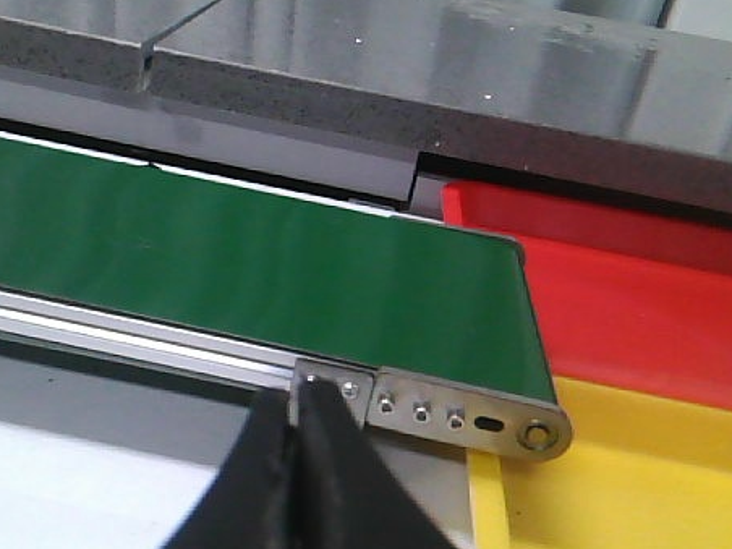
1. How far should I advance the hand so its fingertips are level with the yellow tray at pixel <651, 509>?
208 millimeters in the pointing direction.
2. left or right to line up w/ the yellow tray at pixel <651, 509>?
The answer is right.
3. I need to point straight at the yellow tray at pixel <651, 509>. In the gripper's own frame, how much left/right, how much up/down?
It's 164 millimeters right and 182 millimeters down.
